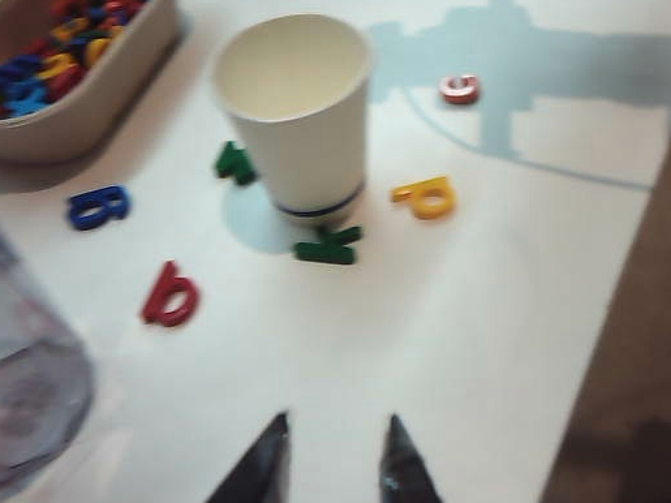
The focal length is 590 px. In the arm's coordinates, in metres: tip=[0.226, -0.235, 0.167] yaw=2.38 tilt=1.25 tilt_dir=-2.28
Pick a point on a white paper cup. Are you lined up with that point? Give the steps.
White paper cup: pixel (292, 76)
Going straight down, the gripper lands: below the image
Gap right in the image ≈ -0.057 m
Gap up in the image ≈ 0.211 m
Image right, in the arm's axes = (cos(yaw), sin(yaw)) = (cos(2.38), sin(2.38)) = (-0.724, 0.690)
Image up, in the arm's axes = (-sin(yaw), cos(yaw)) = (-0.690, -0.724)
Move = gap right × image right + gap up × image up = -0.057 × (-0.724, 0.690) + 0.211 × (-0.690, -0.724) = (-0.104, -0.192) m
Target = tip + move = (0.226, -0.235) + (-0.104, -0.192) = (0.122, -0.427) m
Distance to move = √((-0.104)² + (-0.192)²) = 0.218 m
Lined up (within 0.02 m)? 0.218 ≥ 0.02, so no
